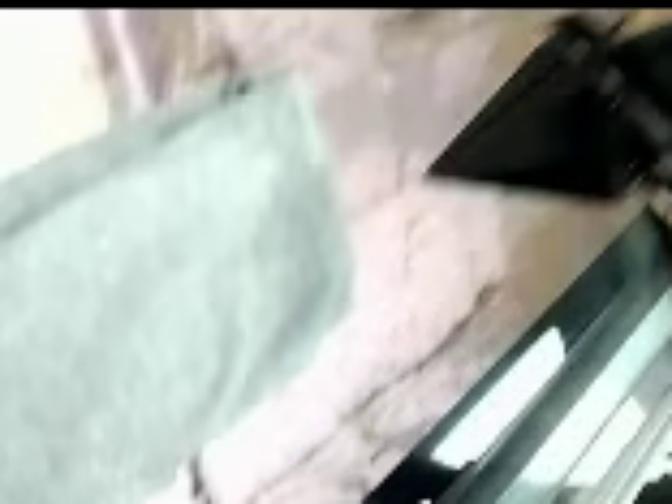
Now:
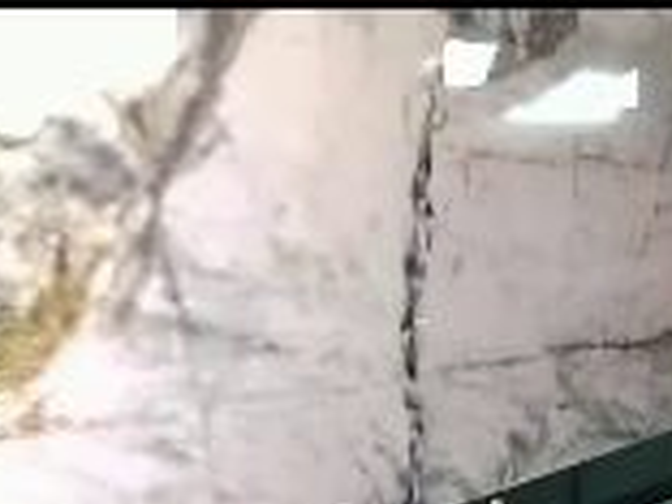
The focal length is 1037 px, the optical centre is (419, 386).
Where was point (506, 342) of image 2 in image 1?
[300, 442]
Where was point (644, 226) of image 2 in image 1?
[400, 256]
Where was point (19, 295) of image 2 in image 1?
out of view
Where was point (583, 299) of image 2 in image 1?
[362, 357]
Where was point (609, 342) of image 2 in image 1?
[401, 373]
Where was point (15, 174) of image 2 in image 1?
out of view
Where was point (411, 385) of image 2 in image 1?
out of view
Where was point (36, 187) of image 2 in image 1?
out of view
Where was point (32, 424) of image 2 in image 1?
out of view
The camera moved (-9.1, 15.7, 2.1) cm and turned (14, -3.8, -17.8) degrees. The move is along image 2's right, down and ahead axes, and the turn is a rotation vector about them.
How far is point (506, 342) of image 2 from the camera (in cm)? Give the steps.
In image 1: (300, 442)
Lens distortion: small
Without the rotation = (300, 442) rotated by (-14, 3.8, 17.8) degrees = (313, 669)
Parallax in y = 669 − 342 = 327 px
Pixels from centre = 669 − 386 = 283 px
Depth = (focal length × move down − pixels from centre × move ahead) ÷ parallax = (1037 × 15.7 − 283 × 2.1) ÷ 327 = (16280.9 − 594.3) ÷ 327 = 15686.6 ÷ 327 = 48.0 cm
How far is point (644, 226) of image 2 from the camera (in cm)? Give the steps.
In image 1: (400, 256)
Lens distortion: small
Without the rotation = (400, 256) rotated by (-14, 3.8, 17.8) degrees = (469, 518)
Parallax in y = 518 − 226 = 292 px
Pixels from centre = 518 − 386 = 132 px
Depth = (focal length × move down − pixels from centre × move ahead) ÷ parallax = (1037 × 15.7 − 132 × 2.1) ÷ 292 = (16280.9 − 277.2) ÷ 292 = 16003.7 ÷ 292 = 54.8 cm
